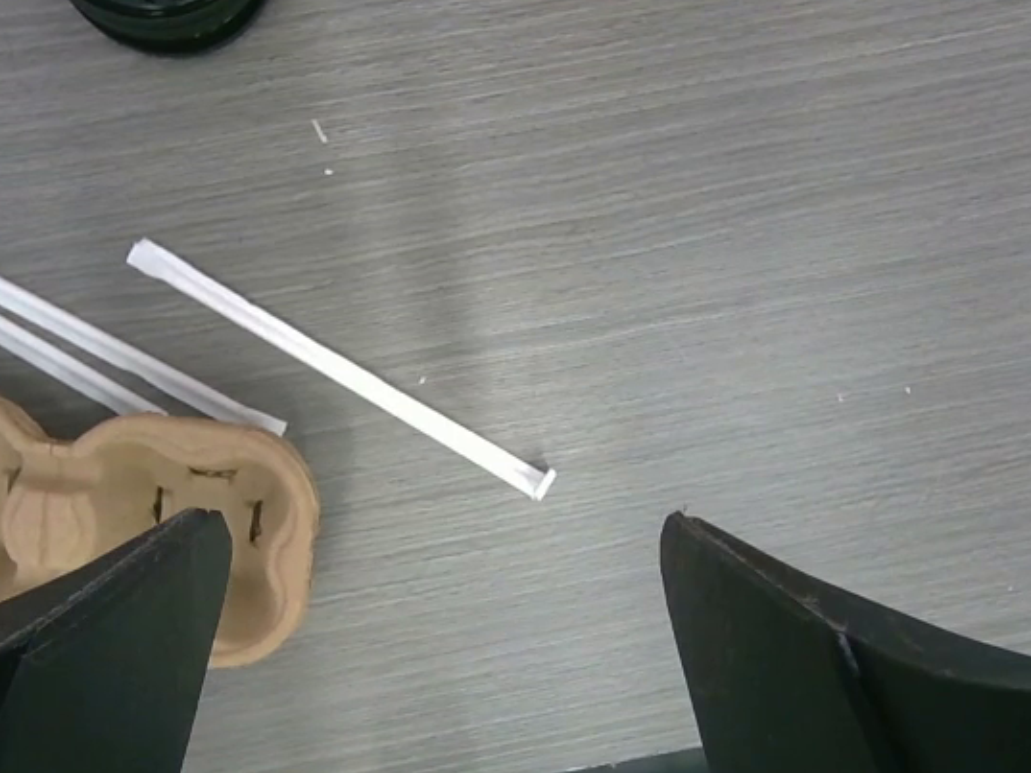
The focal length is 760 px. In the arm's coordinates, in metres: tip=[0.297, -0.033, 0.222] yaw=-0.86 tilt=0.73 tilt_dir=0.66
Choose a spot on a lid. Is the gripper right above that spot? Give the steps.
Lid: pixel (166, 2)
Going straight down, the gripper lands at: (427, 411)
Error right in the picture ≈ -0.100 m
Error up in the picture ≈ 0.161 m
Picture right, in the arm's axes = (cos(yaw), sin(yaw)) = (cos(-0.86), sin(-0.86)) = (0.652, -0.758)
Picture up, in the arm's axes = (-sin(yaw), cos(yaw)) = (0.758, 0.652)
Move = error right × picture right + error up × picture up = -0.100 × (0.652, -0.758) + 0.161 × (0.758, 0.652) = (0.057, 0.181) m
New position = tip + move = (0.297, -0.033) + (0.057, 0.181) = (0.354, 0.148) m
Length of the move = √(0.057² + 0.181²) = 0.190 m
Lined up (within 0.02 m)? 0.190 ≥ 0.02, so no
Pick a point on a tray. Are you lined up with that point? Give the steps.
Tray: pixel (77, 511)
Going straight down, the gripper lands at: (427, 411)
Error right in the picture ≈ -0.140 m
Error up in the picture ≈ -0.034 m
Picture right, in the arm's axes = (cos(yaw), sin(yaw)) = (cos(-0.86), sin(-0.86)) = (0.652, -0.758)
Picture up, in the arm's axes = (-sin(yaw), cos(yaw)) = (0.758, 0.652)
Move = error right × picture right + error up × picture up = -0.140 × (0.652, -0.758) + (-0.034) × (0.758, 0.652) = (-0.117, 0.084) m
New position = tip + move = (0.297, -0.033) + (-0.117, 0.084) = (0.180, 0.051) m
Length of the move = √((-0.117)² + 0.084²) = 0.144 m
Lined up (within 0.02 m)? 0.144 ≥ 0.02, so no
